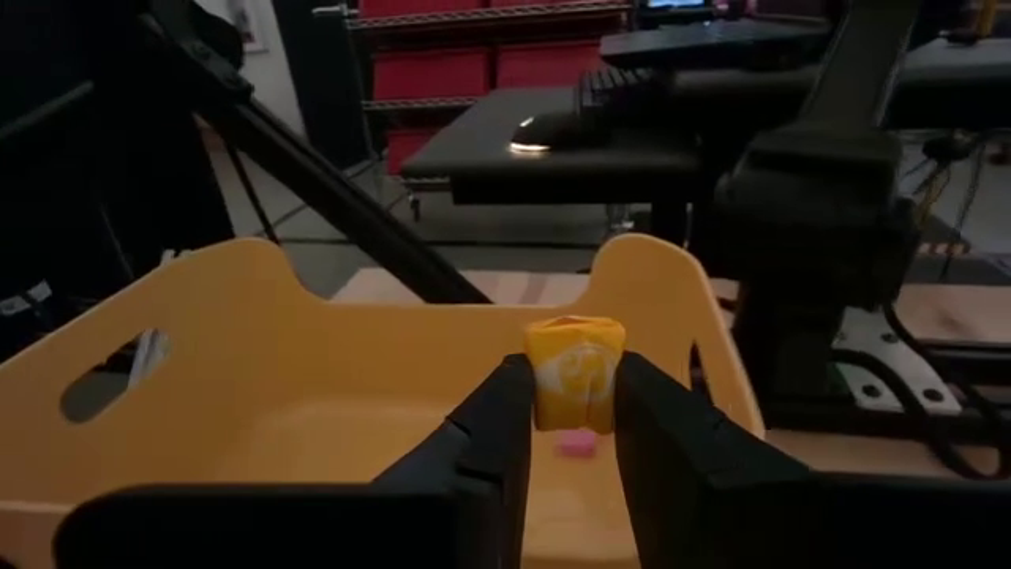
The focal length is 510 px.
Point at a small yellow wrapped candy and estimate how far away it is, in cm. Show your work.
Pixel: (575, 375)
Opposite edges: (570, 429), (576, 317)
Apparent size = √((576 − 570)² + (429 − 317)²) = 112 px
Real size ≈ 2.1 cm
Distance = focal length × real size ÷ apparent size = 510 × 2.1 ÷ 112 = 9.6 cm
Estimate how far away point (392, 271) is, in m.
0.300
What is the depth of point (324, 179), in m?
0.283
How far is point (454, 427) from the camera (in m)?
0.071
